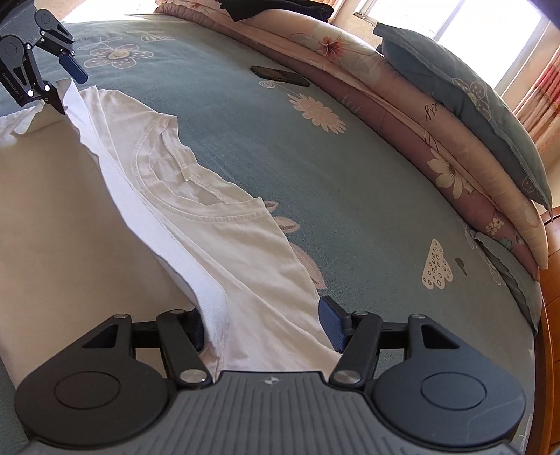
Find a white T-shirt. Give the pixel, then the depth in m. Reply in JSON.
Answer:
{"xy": [245, 252], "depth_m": 0.236}

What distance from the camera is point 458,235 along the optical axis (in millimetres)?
485

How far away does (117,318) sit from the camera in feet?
0.266

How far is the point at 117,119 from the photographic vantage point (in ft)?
0.895

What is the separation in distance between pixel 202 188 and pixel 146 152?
0.086 m

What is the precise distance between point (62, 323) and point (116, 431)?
0.508ft

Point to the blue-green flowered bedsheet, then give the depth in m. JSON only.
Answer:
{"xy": [350, 175], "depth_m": 0.408}

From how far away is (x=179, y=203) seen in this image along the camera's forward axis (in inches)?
9.46

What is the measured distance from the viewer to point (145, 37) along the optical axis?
495 mm

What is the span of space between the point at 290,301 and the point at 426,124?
24.33 inches

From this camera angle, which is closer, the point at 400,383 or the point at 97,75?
the point at 400,383

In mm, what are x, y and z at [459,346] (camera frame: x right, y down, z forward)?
(59, 33, 61)

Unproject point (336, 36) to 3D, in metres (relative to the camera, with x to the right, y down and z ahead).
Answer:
(0.188, -0.589, 0.564)

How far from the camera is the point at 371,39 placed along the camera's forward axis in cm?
161.0

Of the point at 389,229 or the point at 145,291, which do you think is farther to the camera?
the point at 389,229

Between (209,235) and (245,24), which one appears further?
(245,24)

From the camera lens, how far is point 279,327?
20.2 centimetres

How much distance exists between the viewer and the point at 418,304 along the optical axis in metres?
0.293

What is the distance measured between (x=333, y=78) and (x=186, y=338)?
76.9cm

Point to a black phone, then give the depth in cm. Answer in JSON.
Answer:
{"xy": [280, 75], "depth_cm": 58.5}

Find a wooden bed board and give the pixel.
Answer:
(553, 280)
